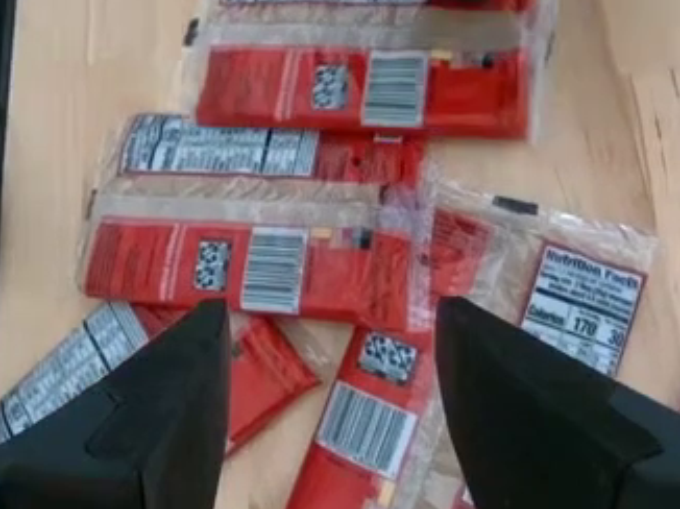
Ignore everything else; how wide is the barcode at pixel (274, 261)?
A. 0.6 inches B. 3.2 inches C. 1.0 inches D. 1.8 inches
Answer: C
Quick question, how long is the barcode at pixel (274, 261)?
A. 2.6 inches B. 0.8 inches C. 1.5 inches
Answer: C
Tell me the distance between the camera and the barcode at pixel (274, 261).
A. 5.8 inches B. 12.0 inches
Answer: B
